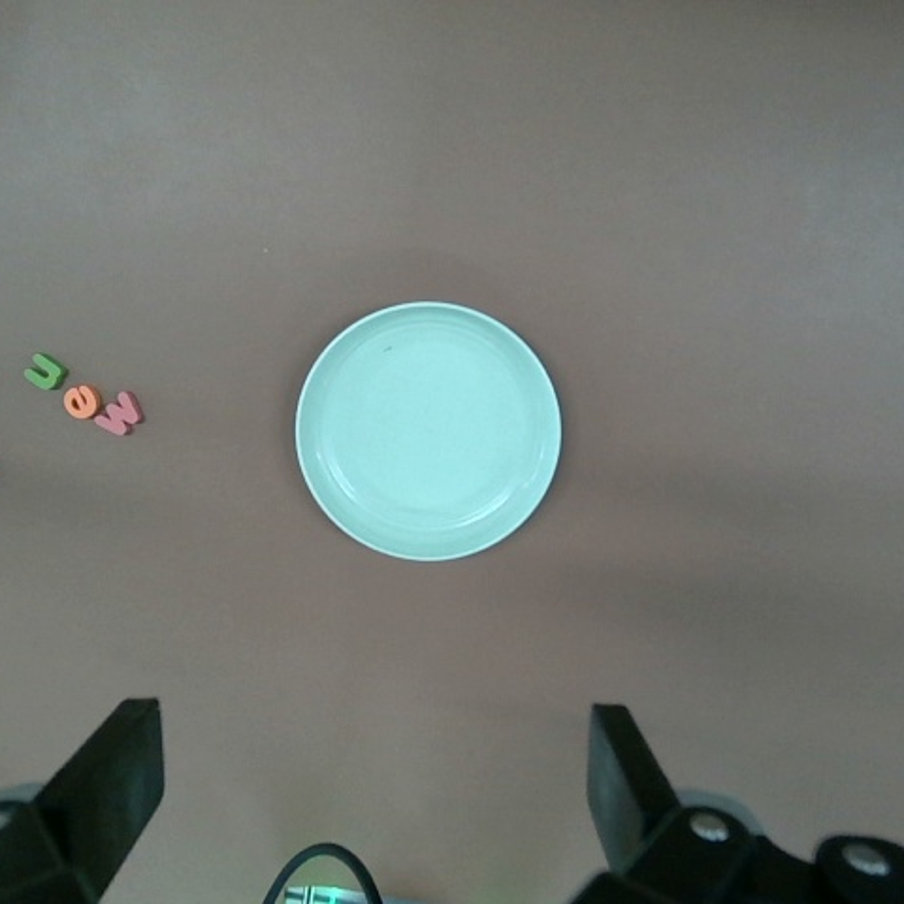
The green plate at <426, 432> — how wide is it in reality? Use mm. 200 millimeters.
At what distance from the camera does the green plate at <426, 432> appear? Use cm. 56.7 centimeters.
